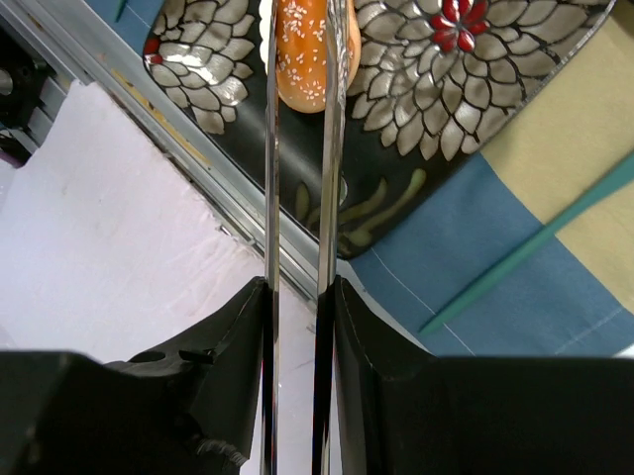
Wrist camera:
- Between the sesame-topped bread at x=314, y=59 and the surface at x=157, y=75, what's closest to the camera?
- the sesame-topped bread at x=314, y=59
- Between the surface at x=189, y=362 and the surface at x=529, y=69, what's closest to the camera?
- the surface at x=189, y=362
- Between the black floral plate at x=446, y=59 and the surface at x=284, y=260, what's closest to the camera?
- the black floral plate at x=446, y=59
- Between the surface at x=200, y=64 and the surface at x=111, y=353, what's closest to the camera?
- the surface at x=200, y=64
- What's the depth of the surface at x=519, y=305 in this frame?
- about 0.236 m
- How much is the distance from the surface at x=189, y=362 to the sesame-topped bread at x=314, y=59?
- about 0.143 m
